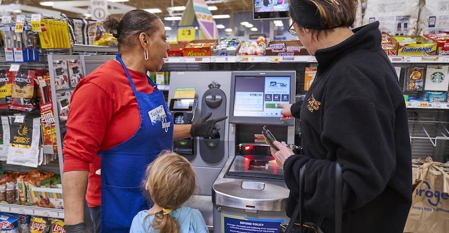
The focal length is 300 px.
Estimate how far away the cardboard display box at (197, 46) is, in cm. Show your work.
Edges: (182, 47), (214, 46)
True size ≈ 25.2 cm
Apparent size = sqrt((214 - 182)^2 + (47 - 46)^2) = 32 px
Depth = focal length * true size / apparent size = 300 * 25.2 / 32 = 236.2 cm
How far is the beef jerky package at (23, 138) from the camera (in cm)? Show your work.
Edges: (26, 115), (21, 165)
True size ≈ 38.1 cm
Apparent size = sqrt((26 - 21)^2 + (165 - 115)^2) = 50 px
Depth = focal length * true size / apparent size = 300 * 38.1 / 50 = 228.6 cm
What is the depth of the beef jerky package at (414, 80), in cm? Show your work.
Edges: (414, 66), (414, 91)
True size ≈ 18.5 cm
Apparent size = 91 - 66 = 25 px
Depth = focal length * true size / apparent size = 300 * 18.5 / 25 = 222.0 cm
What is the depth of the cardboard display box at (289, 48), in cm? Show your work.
Edges: (265, 49), (306, 50)
True size ≈ 30.2 cm
Apparent size = sqrt((306 - 265)^2 + (50 - 49)^2) = 41 px
Depth = focal length * true size / apparent size = 300 * 30.2 / 41 = 221.0 cm
